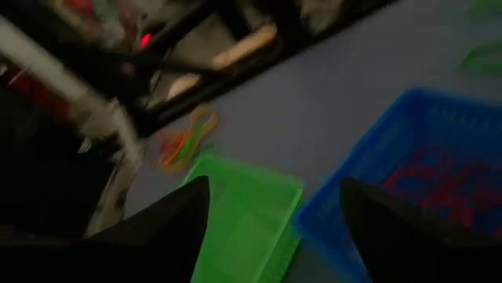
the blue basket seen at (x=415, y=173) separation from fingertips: 17 centimetres.
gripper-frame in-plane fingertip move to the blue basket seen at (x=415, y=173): 13 centimetres to the right and 5 centimetres down.
